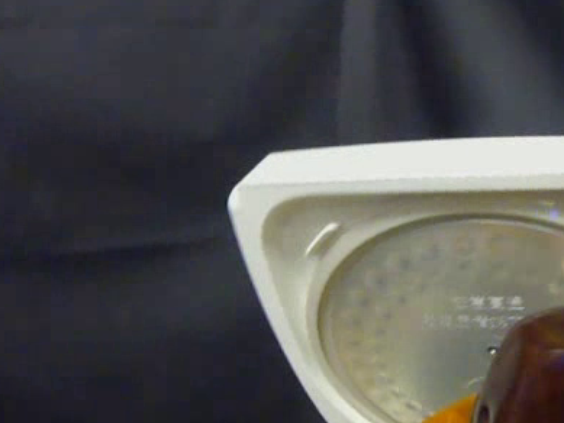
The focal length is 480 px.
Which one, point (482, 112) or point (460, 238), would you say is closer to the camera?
point (460, 238)

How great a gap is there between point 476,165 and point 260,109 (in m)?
0.790

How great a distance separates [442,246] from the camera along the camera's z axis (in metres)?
0.181

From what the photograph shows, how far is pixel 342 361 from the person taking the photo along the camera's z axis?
0.246m

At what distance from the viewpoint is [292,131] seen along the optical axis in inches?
35.43

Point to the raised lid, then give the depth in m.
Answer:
(500,297), 0.178 m

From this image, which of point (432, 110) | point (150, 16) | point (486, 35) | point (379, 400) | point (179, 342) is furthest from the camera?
point (179, 342)

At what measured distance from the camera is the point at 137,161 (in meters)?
0.853

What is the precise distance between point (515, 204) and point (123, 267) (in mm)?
831

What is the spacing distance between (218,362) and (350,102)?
2.154 ft

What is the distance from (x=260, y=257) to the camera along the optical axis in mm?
216

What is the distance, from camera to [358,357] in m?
0.239

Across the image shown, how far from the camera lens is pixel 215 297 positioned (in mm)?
944

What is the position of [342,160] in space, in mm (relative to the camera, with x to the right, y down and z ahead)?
(25, -24, 193)

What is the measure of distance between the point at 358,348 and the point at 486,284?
0.285 ft

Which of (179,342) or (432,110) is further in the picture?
(179,342)

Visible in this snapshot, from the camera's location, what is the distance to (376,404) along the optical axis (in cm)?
25.2

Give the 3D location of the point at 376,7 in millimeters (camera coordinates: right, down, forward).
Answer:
(125, -375, 688)
